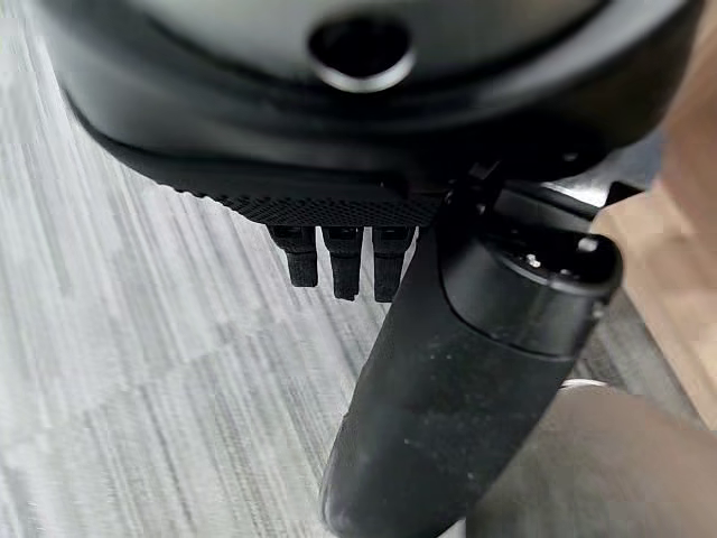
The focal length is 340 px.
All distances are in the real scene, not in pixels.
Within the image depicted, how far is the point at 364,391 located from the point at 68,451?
71.0 centimetres

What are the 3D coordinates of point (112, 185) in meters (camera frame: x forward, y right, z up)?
(0.654, -0.502, 0.186)

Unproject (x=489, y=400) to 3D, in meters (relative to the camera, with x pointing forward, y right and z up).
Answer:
(0.065, 0.022, -0.023)

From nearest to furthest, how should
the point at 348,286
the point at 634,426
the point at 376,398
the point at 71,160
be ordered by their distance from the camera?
the point at 376,398 < the point at 634,426 < the point at 348,286 < the point at 71,160

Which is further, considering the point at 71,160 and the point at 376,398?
the point at 71,160

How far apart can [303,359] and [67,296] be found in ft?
1.437

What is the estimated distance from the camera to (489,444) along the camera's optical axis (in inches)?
2.77

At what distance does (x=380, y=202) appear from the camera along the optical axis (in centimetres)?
6.7

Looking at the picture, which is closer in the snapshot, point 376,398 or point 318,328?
point 376,398

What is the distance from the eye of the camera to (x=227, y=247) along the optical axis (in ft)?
2.037

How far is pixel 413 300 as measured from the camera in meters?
0.071

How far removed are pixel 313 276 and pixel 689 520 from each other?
0.508ft

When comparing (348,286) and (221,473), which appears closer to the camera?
(348,286)

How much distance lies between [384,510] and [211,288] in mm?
589

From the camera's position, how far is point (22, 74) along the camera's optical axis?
0.724 meters

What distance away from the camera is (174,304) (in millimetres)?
598

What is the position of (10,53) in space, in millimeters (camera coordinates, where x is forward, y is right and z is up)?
(740, -824, 519)

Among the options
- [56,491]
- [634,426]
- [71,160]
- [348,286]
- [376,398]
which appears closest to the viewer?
[376,398]

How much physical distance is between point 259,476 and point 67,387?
35.8 centimetres

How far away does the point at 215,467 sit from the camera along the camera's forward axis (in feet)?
1.760

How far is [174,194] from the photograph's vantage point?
648 mm

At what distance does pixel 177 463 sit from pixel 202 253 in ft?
1.139

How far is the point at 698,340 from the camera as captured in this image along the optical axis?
51.0 cm
